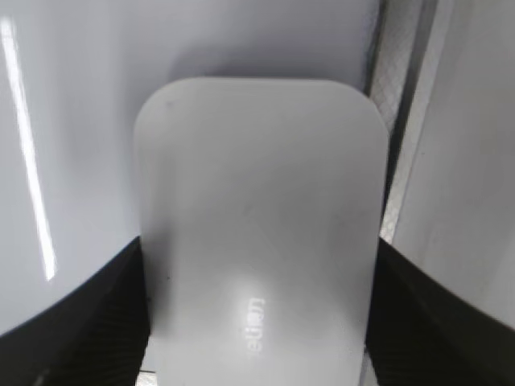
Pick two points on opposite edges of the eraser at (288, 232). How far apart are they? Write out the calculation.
Physical span: about 5.9 cm
Edges: (142, 232), (377, 232)
Span in the image = 377 - 142 = 235 px
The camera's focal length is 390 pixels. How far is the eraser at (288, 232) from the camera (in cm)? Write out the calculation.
Depth = focal length * physical span / span in the image = 390 * 5.9 / 235 = 9.8 cm
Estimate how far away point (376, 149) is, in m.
0.094
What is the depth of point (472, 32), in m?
0.117
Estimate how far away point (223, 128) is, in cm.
9.2
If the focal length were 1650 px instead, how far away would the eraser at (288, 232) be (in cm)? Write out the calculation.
Depth = focal length * physical span / span in the image = 1650 * 5.9 / 235 = 41.4 cm
